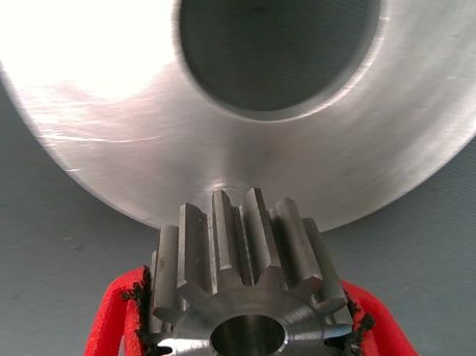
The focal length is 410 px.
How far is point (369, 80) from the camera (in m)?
0.108
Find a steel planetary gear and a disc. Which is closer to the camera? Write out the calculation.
Steel planetary gear: at (249, 308), depth ≈ 7.6 cm
Disc: at (117, 96), depth ≈ 10.5 cm
Compare the depths: 7.6 < 10.5
Closer: steel planetary gear
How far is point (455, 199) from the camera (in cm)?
14.0
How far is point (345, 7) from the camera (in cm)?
10.1
